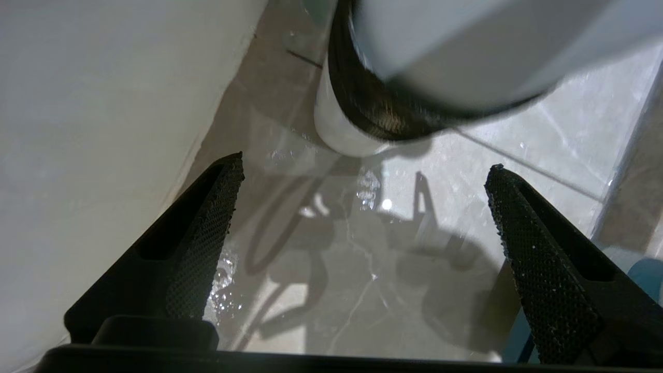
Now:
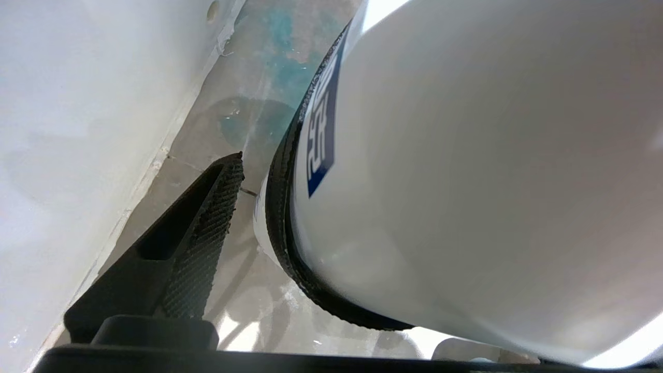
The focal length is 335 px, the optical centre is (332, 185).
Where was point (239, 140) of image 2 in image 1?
[322, 18]
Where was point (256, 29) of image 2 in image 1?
out of view
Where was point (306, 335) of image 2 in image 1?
[387, 212]
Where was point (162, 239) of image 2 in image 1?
on the gripper
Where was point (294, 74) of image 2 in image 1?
out of view
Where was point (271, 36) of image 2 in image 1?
out of view
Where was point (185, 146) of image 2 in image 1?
[270, 25]
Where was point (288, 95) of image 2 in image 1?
out of view
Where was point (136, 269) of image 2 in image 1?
on the gripper
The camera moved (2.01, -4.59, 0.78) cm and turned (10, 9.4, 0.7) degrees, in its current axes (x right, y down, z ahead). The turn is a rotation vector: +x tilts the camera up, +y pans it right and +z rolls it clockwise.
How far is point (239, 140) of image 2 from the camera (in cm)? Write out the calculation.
Match in image 1: (322, 18)
Lens distortion: small
With the camera's turn undone = (322, 18) rotated by (-10, -9.4, -0.7) degrees = (267, 84)
Shift in y = 84 - 140 = -56 px
Pixels from centre = 84 - 185 = -101 px
Depth = (focal length × move down - pixels from centre × move ahead) / shift = (335 × (-4.59) - (-101) × 0.78) / (-56) = (-1537.65 - (-78.78)) / (-56) = -1458.87 / (-56) = 26.1 cm
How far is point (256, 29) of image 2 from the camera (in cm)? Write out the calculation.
Match in image 1: out of view, so can't triangulate
Depth ≈ 26.7 cm
